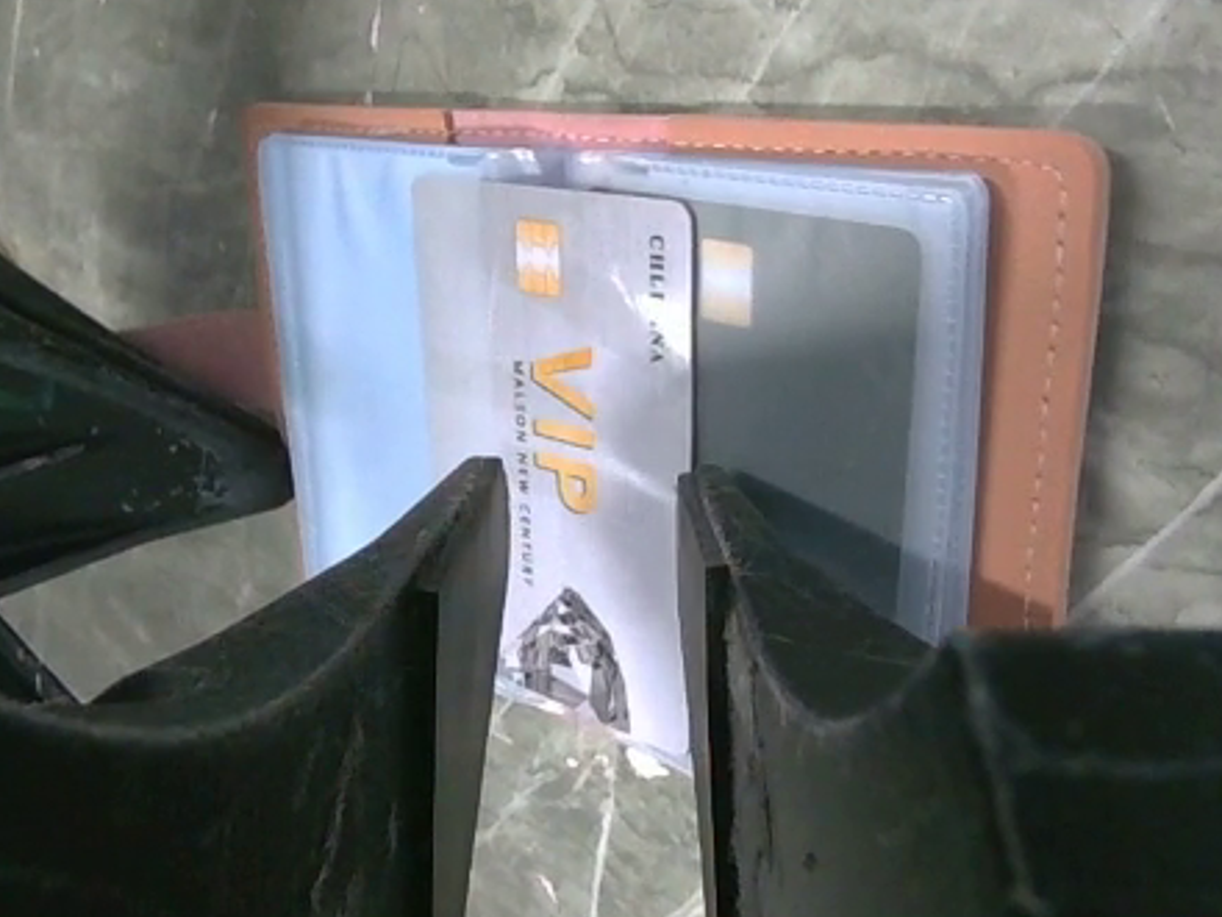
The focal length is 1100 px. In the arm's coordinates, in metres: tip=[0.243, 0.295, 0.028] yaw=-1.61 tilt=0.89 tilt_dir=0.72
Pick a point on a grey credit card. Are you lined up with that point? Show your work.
Grey credit card: at (809, 295)
Where the gripper would land if it went straight down: (659, 452)
Gap right in the picture ≈ 0.023 m
Gap up in the picture ≈ 0.026 m
Picture right, in the arm's axes = (cos(yaw), sin(yaw)) = (cos(-1.61), sin(-1.61)) = (-0.039, -0.999)
Picture up, in the arm's axes = (-sin(yaw), cos(yaw)) = (0.999, -0.039)
Move = gap right × picture right + gap up × picture up = 0.023 × (-0.039, -0.999) + 0.026 × (0.999, -0.039) = (0.025, -0.024) m
New position = tip + move = (0.243, 0.295) + (0.025, -0.024) = (0.268, 0.271) m
Length of the move = √(0.025² + (-0.024)²) = 0.035 m
Lined up (within 0.02 m)? 0.035 ≥ 0.02, so no
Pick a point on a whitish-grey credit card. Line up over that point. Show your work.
Whitish-grey credit card: at (554, 290)
Where the gripper would land if it went straight down: (659, 452)
Gap right in the picture ≈ -0.019 m
Gap up in the picture ≈ 0.020 m
Picture right, in the arm's axes = (cos(yaw), sin(yaw)) = (cos(-1.61), sin(-1.61)) = (-0.039, -0.999)
Picture up, in the arm's axes = (-sin(yaw), cos(yaw)) = (0.999, -0.039)
Move = gap right × picture right + gap up × picture up = -0.019 × (-0.039, -0.999) + 0.020 × (0.999, -0.039) = (0.021, 0.018) m
New position = tip + move = (0.243, 0.295) + (0.021, 0.018) = (0.264, 0.313) m
Length of the move = √(0.021² + 0.018²) = 0.028 m
Lined up already (within 0.02 m)? 0.028 ≥ 0.02, so no
